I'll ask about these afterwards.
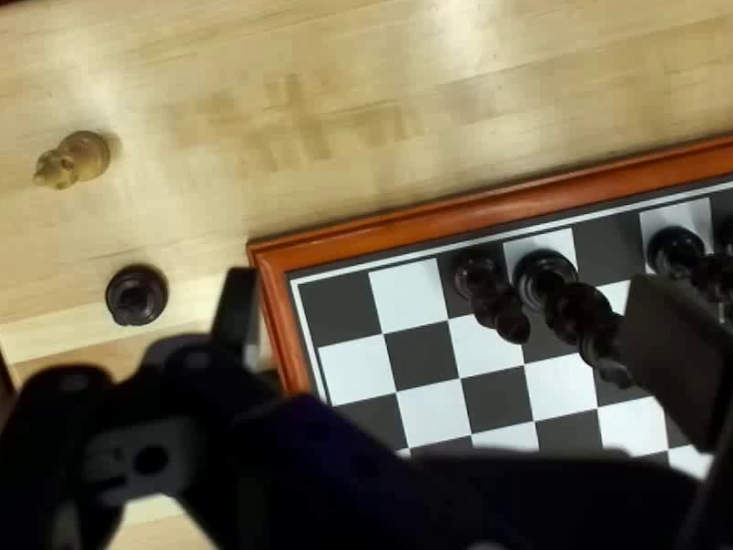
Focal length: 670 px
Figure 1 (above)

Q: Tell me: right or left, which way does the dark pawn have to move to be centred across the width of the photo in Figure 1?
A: Right.
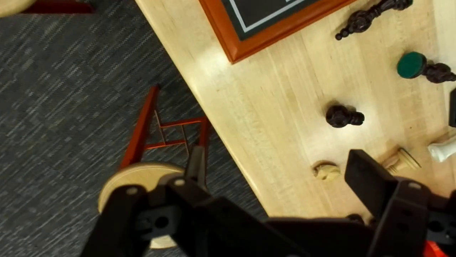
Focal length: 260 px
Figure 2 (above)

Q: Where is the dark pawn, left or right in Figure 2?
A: Right.
